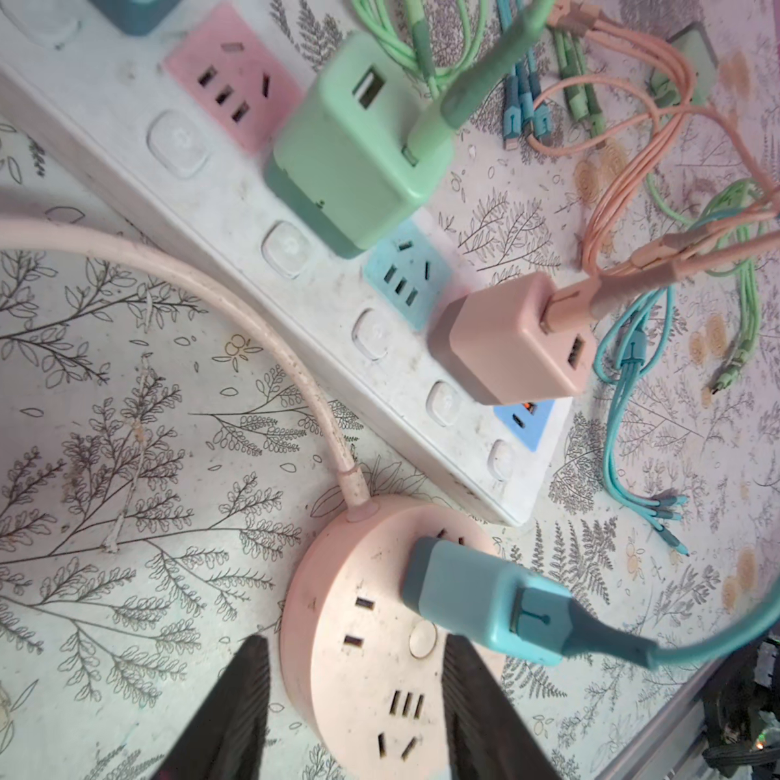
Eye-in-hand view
Could a small rightward step, from the camera's view, help line the gripper up with the power strip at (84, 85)? Format: JSON
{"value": "no"}
Measuring each object's horizontal distance from the right edge of the image, which is farther, the power strip or the pink adapter cube at (513, 364)? Format: JSON
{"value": "the power strip"}
Using screen coordinates where y increases downward, is the dy needed to move a cursor from the power strip to the pink adapter cube at (513, 364) positive or negative? Format: JSON
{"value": "positive"}
Scrolling through this picture from its lower end, which of the power strip or the pink adapter cube at (513, 364) do you come across first? Format: JSON
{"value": "the pink adapter cube"}
